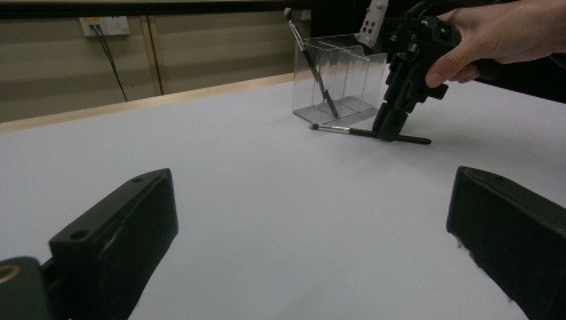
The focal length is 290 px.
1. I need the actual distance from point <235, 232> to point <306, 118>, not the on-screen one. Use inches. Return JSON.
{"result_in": 8.6}
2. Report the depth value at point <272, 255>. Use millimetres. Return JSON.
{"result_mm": 211}
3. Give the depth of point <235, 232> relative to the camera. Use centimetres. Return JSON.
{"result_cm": 22.7}
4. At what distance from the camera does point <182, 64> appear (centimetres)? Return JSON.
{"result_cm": 147.5}
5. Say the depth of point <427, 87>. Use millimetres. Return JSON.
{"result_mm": 311}
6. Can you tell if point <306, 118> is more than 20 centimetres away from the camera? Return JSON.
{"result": true}
